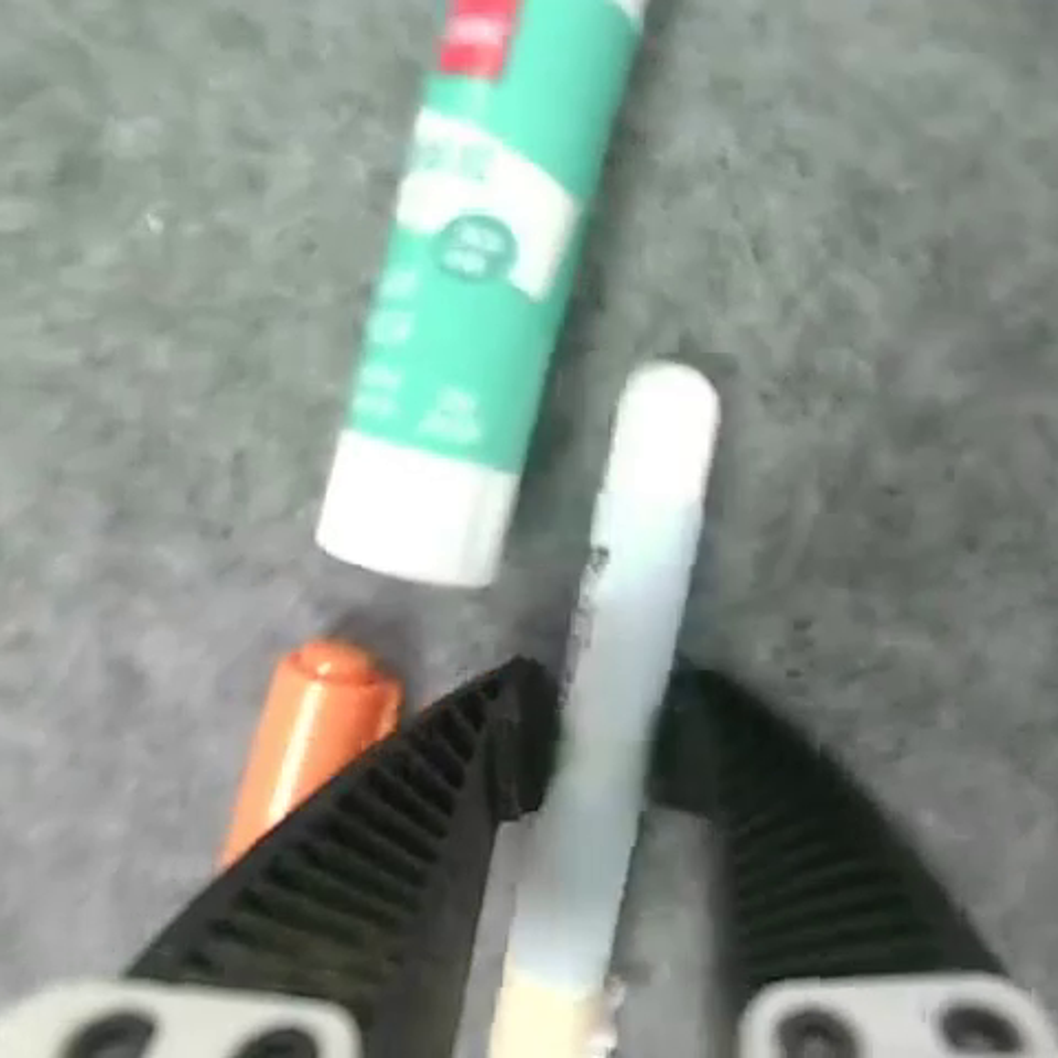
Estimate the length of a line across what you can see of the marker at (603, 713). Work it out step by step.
Real span ~ 1.1 cm
Endpoints: (562, 705), (655, 724)
Span in pixels = sqrt((655 - 562)**2 + (724 - 705)**2) = 95 px
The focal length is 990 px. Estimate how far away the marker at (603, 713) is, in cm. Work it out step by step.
Depth = focal length * real span / span in pixels = 990 * 1.1 / 95 = 11.5 cm
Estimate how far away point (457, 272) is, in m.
0.10
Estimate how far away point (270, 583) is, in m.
0.12
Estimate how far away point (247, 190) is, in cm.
11.5
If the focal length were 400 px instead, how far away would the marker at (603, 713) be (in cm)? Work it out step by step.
Depth = focal length * real span / span in pixels = 400 * 1.1 / 95 = 4.6 cm
